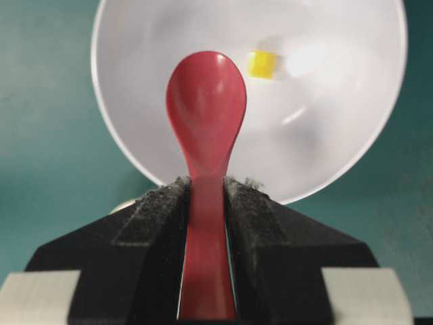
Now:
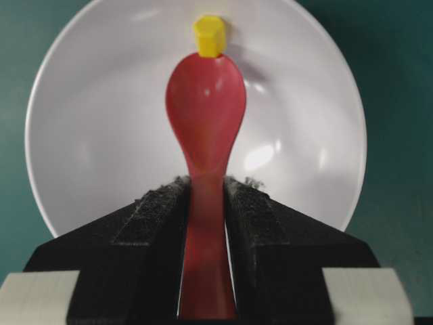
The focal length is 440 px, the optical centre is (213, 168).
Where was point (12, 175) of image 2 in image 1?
[69, 71]
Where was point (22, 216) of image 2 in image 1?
[78, 110]
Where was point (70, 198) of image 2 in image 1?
[126, 77]
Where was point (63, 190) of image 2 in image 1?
[120, 68]
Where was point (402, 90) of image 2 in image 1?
out of view
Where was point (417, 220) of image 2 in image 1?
out of view
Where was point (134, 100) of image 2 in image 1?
out of view
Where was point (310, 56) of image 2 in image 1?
out of view
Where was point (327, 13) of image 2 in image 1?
out of view
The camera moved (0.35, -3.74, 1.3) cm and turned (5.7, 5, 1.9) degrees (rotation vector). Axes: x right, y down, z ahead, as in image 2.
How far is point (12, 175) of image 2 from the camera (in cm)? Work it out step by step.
Match in image 1: (69, 71)
Lens distortion: small
Corrected for the turn = (69, 71) rotated by (-5.7, -5, -1.9) degrees = (25, 119)
Disparity in y = 119 - 175 = -56 px
Pixels from centre = 119 - 168 = -49 px
Depth = (focal length * move down - pixels from centre * move ahead) / disparity = (440 * (-3.74) - (-49) * 1.3) / (-56) = (-1645.6 - (-63.7)) / (-56) = -1581.9 / (-56) = 28.2 cm
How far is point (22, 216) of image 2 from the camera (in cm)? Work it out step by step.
Match in image 1: (78, 110)
Lens distortion: small
Corrected for the turn = (78, 110) rotated by (-5.7, -5, -1.9) degrees = (35, 158)
Disparity in y = 158 - 216 = -58 px
Pixels from centre = 158 - 168 = -10 px
Depth = (focal length * move down - pixels from centre * move ahead) / disparity = (440 * (-3.74) - (-10) * 1.3) / (-58) = (-1645.6 - (-13)) / (-58) = -1632.6 / (-58) = 28.1 cm
